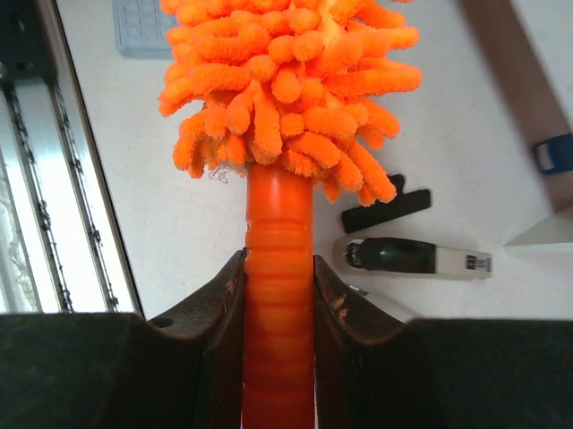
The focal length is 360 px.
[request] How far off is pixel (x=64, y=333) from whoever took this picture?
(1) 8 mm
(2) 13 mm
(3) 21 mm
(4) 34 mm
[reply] 4
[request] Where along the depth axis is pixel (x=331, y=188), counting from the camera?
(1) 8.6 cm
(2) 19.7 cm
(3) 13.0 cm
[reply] 3
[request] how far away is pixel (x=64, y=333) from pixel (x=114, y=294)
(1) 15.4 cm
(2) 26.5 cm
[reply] 2
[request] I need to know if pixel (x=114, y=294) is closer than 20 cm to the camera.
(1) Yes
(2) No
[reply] 2
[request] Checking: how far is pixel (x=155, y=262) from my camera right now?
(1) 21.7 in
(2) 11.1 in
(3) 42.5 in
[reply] 2
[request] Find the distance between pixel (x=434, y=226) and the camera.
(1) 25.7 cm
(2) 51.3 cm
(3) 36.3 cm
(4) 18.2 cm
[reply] 3
